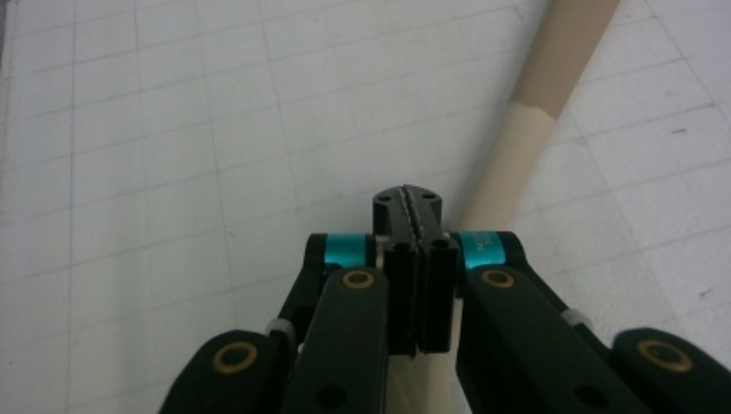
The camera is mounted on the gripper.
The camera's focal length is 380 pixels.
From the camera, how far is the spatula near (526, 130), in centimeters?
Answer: 12.1
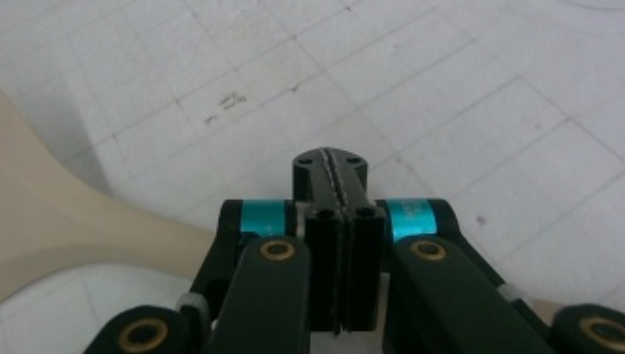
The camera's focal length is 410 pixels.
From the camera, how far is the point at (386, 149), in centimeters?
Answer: 12.3
